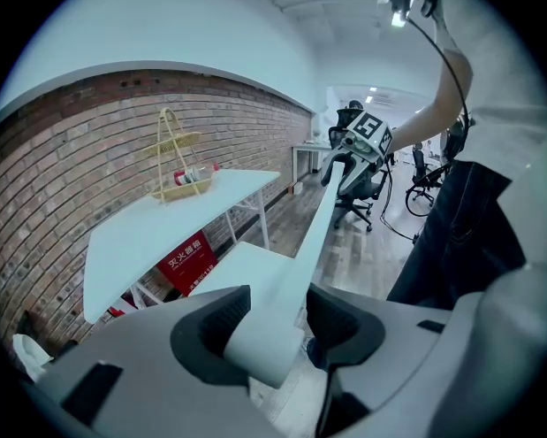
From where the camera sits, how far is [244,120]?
105.6 centimetres

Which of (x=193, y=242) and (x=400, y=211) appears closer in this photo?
(x=193, y=242)

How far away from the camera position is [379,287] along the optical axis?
0.790 metres

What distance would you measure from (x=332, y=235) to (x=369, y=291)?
2.113 ft

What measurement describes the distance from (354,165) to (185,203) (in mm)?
516

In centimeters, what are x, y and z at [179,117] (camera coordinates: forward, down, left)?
(60.7, -62.0, 57.3)

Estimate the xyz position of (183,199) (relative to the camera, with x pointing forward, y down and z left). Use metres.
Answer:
(0.451, -0.074, 0.340)

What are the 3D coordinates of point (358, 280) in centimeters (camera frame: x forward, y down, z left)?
(87.2, 46.9, -64.9)

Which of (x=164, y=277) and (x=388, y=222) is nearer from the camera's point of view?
(x=164, y=277)

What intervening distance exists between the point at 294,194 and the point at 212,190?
1.817 metres

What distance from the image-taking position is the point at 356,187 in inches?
44.19

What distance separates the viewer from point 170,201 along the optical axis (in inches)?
17.77

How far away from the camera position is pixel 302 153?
251.4 centimetres

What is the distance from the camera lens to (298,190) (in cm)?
220.2

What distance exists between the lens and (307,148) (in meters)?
1.929

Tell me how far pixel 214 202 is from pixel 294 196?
5.905 ft

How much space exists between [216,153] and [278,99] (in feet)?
4.006

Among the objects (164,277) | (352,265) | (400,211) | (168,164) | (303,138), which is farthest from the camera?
(303,138)

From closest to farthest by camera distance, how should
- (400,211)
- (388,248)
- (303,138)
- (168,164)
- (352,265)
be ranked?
(168,164), (352,265), (388,248), (400,211), (303,138)

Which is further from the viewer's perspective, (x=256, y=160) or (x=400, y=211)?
(x=400, y=211)

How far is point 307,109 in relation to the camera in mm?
2047

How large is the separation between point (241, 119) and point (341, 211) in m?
1.567

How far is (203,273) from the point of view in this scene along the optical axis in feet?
2.714
